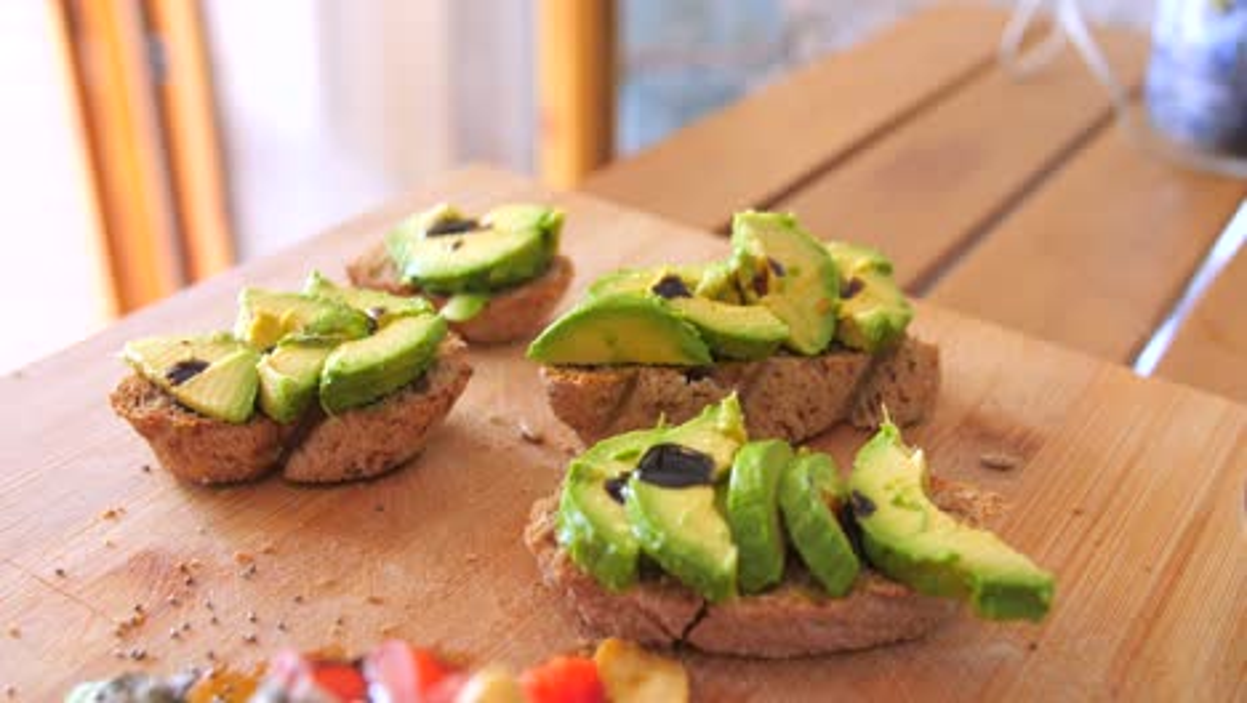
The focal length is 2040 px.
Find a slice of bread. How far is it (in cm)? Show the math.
Pixel: (755, 616)
Opposite edges: (552, 589), (947, 600)
Span in pixels = √((947 − 552)² + (600 − 589)²) = 395 px
Real span ≈ 8.4 cm
Distance from the camera = focal length × real span ÷ span in pixels = 2040 × 8.4 ÷ 395 = 43.4 cm
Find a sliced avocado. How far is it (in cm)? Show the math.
Pixel: (936, 539)
Opposite edges: (853, 467), (1040, 619)
Span in pixels = √((1040 − 853)² + (619 − 467)²) = 241 px
Real span ≈ 5.1 cm
Distance from the camera = focal length × real span ÷ span in pixels = 2040 × 5.1 ÷ 241 = 43.2 cm
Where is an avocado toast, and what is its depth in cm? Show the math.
Pixel: (771, 541)
Opposite edges: (531, 525), (1048, 573)
Span in pixels = √((1048 − 531)² + (573 − 525)²) = 519 px
Real span ≈ 11.0 cm
Distance from the camera = focal length × real span ÷ span in pixels = 2040 × 11.0 ÷ 519 = 43.2 cm
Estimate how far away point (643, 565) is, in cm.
43.4
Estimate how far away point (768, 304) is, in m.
0.503
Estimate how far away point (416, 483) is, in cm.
49.2
